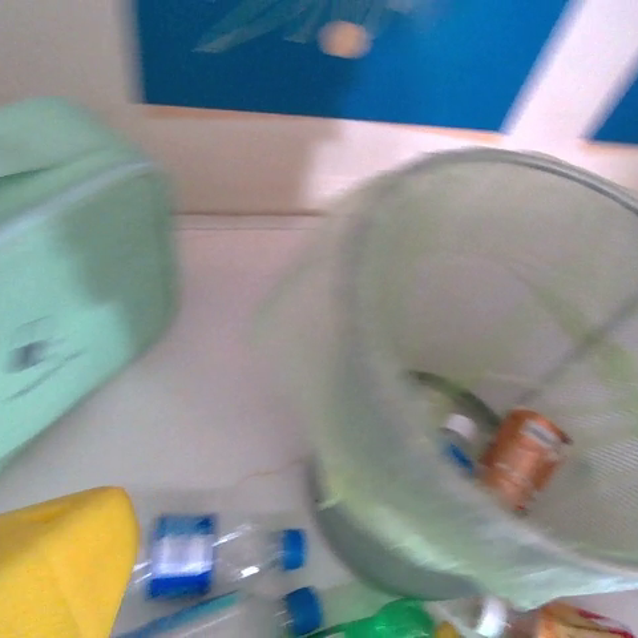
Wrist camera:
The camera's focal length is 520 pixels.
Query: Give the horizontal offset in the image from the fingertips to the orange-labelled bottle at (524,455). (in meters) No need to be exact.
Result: From here, 0.11 m to the right.
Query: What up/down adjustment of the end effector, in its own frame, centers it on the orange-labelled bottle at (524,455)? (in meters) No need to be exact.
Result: Move the gripper 0.22 m down.
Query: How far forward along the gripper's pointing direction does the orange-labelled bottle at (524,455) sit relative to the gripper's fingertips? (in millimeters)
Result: Around 279 mm forward.
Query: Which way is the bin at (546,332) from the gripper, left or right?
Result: I'd say right.
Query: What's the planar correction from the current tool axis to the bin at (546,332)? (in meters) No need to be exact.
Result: Move 0.13 m to the right and 0.13 m down.
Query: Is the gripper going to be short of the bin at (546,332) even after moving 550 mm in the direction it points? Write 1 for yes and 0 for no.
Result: 0
